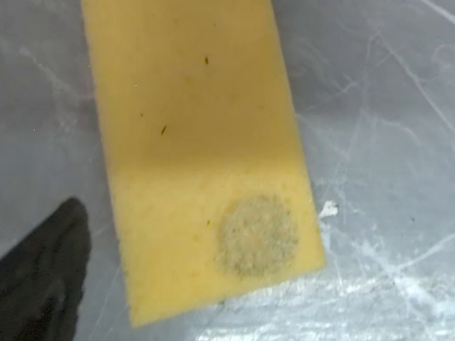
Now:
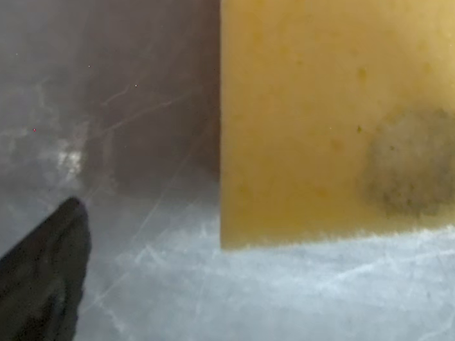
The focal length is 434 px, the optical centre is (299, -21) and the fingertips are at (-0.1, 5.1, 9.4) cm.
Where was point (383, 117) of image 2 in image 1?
[223, 210]
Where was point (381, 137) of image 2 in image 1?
[225, 224]
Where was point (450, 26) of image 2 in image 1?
[257, 137]
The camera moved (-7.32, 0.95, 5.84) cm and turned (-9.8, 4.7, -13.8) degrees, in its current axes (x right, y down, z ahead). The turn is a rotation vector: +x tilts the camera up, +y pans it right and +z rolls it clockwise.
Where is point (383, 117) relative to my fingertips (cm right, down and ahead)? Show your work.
Match in image 1: (223, 210)
Lens distortion: small
With the camera's turn undone = (223, 210) rotated by (9.8, -4.7, 13.8) degrees = (150, 99)
Disparity in x = 150 − 383 = -233 px
Pixels from centre = 150 − 299 = -149 px
Depth = (focal length × move right − pixels from centre × move ahead) ÷ disparity = (434 × (-7.32) − (-149) × 5.84) ÷ (-233) = (-3176.88 − (-870.16)) ÷ (-233) = -2306.72 ÷ (-233) = 9.9 cm
Right of the camera ≈ 1.9 cm
Down from the camera ≈ 3.0 cm
Offset = (right, down, depth) − fingertips = (1.9, 3.0, 9.9) − (-0.1, 5.1, 9.4) = (2.0, -2.1, 0.5) cm
Between the fingers? maybe
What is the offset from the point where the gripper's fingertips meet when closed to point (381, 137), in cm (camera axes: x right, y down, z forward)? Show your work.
Match in image 1: (225, 224)
Lens distortion: small
With the camera's turn undone = (225, 224) rotated by (9.8, -4.7, 13.8) degrees = (150, 112)
Disparity in x = 150 − 381 = -231 px
Pixels from centre = 150 − 299 = -149 px
Depth = (focal length × move right − pixels from centre × move ahead) ÷ disparity = (434 × (-7.32) − (-149) × 5.84) ÷ (-231) = (-3176.88 − (-870.16)) ÷ (-231) = -2306.72 ÷ (-231) = 10.0 cm
Right of the camera ≈ 1.9 cm
Down from the camera ≈ 3.4 cm
Offset = (right, down, depth) − fingertips = (1.9, 3.4, 10.0) − (-0.1, 5.1, 9.4) = (2.0, -1.7, 0.6) cm
Between the fingers? maybe
